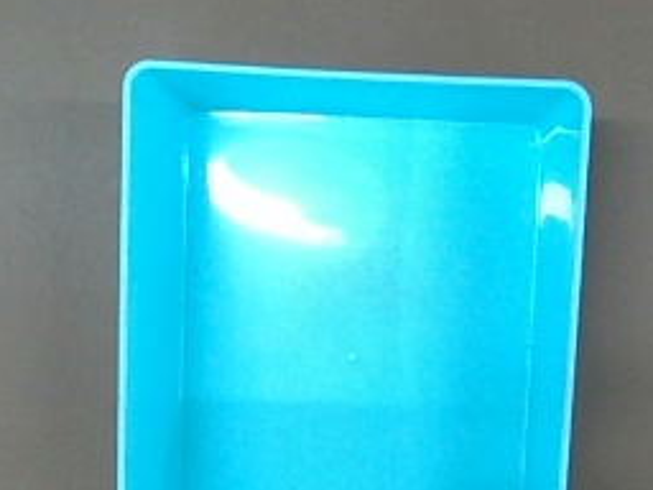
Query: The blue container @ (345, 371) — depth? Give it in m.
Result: Estimated at 0.625 m.
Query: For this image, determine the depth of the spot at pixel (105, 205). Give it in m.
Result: 0.638 m.
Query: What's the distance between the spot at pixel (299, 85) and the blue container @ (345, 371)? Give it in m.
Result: Around 0.181 m.
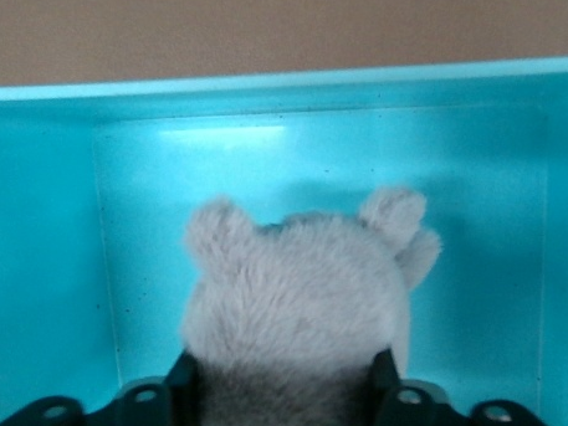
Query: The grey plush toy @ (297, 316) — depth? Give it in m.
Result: Estimated at 0.134 m.
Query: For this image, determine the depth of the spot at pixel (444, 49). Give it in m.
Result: 0.213 m.
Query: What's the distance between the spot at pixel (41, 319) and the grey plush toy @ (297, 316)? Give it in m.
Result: Around 0.134 m.
